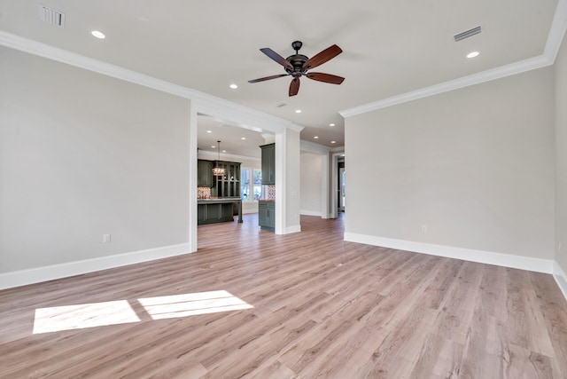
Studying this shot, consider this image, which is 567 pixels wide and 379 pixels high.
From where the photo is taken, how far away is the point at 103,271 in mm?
3381

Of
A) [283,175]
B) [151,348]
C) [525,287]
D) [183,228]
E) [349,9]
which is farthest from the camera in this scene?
[283,175]

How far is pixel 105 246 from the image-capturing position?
3480 mm

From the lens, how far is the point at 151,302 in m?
2.46

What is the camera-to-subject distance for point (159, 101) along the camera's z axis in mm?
4008

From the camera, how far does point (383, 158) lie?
16.3ft

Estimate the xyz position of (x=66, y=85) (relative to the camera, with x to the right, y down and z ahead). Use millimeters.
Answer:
(-2974, -1418, 3182)

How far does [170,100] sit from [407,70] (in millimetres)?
3984

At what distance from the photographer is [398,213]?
15.4 ft

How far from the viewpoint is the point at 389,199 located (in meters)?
4.84

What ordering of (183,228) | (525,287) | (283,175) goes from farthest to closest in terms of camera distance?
(283,175) → (183,228) → (525,287)

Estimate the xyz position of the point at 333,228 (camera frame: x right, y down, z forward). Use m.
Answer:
(1.56, 1.21, 7.23)

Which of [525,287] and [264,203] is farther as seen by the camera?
[264,203]

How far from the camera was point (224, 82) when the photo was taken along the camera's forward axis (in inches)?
157

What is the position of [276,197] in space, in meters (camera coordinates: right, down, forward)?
(-0.18, 0.22, 6.28)

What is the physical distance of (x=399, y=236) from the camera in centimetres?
468

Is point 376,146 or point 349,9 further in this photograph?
point 376,146

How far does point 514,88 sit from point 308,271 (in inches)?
164

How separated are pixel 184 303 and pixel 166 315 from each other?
250 millimetres

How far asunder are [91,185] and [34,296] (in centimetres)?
146

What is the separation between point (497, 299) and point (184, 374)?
3.12 m

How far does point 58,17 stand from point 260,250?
13.7 ft

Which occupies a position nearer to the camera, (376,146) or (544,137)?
(544,137)
